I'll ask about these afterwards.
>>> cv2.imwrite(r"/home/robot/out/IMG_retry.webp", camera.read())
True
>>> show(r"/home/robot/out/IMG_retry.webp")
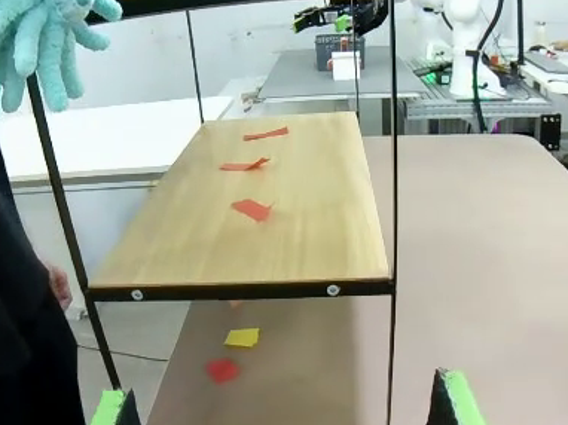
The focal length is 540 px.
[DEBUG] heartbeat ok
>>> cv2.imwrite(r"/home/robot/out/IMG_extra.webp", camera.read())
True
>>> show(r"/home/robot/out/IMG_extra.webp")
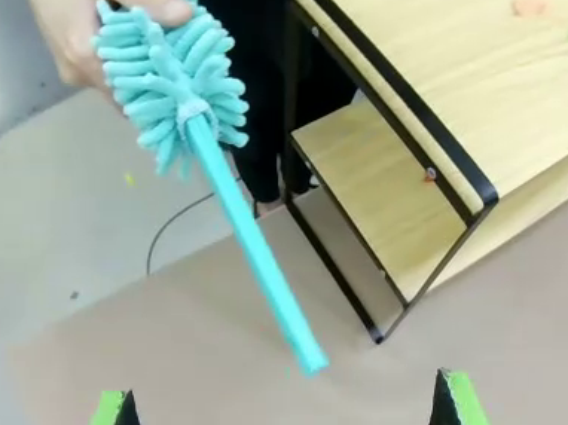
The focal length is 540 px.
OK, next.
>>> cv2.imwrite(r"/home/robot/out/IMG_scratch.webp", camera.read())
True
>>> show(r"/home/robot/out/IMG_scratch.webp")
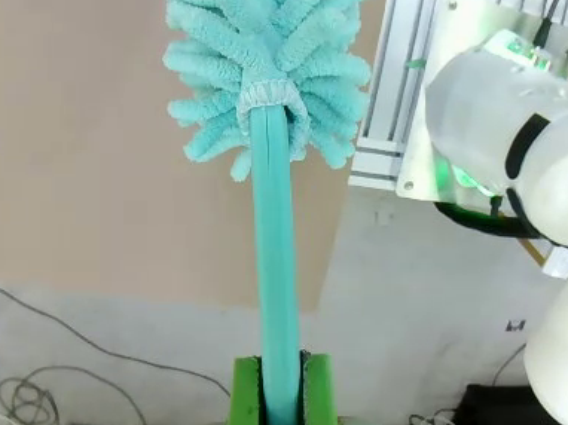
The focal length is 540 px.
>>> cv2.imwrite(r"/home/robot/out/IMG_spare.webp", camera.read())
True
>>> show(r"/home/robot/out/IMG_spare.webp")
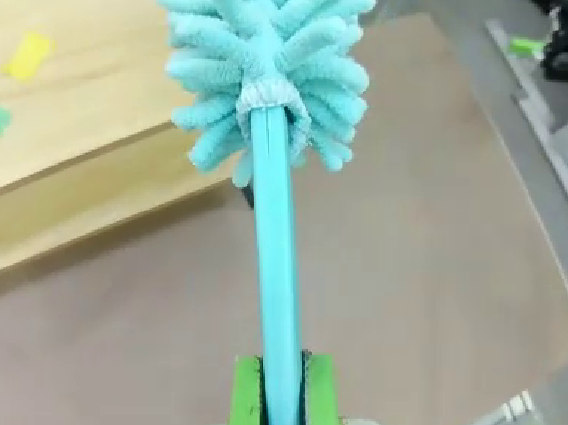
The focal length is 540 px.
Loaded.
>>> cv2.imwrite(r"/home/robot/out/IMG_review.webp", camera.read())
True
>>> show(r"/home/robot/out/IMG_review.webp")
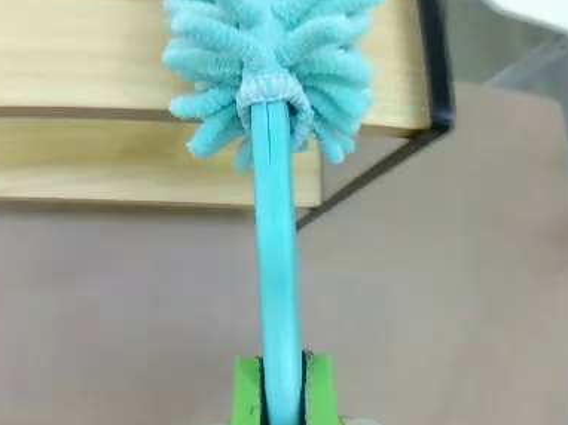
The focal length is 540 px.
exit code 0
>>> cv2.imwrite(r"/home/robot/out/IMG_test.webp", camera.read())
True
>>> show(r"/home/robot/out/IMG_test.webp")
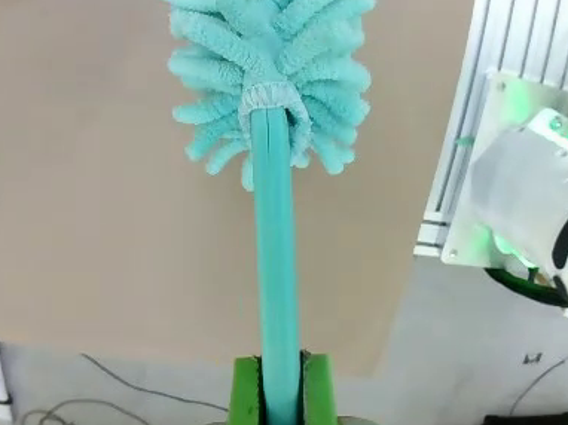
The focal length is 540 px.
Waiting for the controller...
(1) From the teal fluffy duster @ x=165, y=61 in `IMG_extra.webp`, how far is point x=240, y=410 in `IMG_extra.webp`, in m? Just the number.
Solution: 0.41
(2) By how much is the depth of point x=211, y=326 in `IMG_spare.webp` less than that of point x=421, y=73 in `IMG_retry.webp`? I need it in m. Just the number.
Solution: 1.75
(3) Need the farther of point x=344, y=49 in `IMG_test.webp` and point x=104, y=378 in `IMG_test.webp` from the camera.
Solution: point x=104, y=378 in `IMG_test.webp`
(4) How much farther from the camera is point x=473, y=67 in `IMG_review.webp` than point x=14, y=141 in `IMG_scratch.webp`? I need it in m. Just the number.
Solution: 1.35
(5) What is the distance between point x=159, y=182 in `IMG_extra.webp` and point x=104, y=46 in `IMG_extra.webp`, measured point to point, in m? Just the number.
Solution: 1.49
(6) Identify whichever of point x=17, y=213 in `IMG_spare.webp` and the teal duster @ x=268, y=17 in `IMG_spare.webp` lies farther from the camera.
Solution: point x=17, y=213 in `IMG_spare.webp`
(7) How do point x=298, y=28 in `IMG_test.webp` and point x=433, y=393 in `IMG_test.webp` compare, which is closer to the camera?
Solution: point x=298, y=28 in `IMG_test.webp`
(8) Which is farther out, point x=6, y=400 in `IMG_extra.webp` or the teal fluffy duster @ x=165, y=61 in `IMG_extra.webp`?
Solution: point x=6, y=400 in `IMG_extra.webp`
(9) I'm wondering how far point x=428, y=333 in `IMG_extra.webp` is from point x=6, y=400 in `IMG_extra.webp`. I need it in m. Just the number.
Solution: 1.35
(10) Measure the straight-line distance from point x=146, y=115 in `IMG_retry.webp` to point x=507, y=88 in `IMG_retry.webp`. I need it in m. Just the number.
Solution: 1.54
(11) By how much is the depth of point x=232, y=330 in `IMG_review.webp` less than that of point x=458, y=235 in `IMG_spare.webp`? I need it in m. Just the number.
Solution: 0.22
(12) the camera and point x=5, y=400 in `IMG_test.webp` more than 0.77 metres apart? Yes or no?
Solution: yes
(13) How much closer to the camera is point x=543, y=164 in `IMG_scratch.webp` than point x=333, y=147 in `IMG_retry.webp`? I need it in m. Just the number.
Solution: 0.17
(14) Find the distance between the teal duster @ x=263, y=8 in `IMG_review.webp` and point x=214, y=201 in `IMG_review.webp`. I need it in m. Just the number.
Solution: 0.26
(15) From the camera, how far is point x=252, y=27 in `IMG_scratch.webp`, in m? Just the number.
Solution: 0.13
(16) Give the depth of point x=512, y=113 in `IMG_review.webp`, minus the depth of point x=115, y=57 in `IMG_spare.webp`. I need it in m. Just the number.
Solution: 0.29
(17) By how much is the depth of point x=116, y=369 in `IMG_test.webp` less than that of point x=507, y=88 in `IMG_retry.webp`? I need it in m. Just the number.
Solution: 0.54
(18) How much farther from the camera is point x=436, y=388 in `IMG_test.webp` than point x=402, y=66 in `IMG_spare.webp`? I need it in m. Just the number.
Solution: 0.89
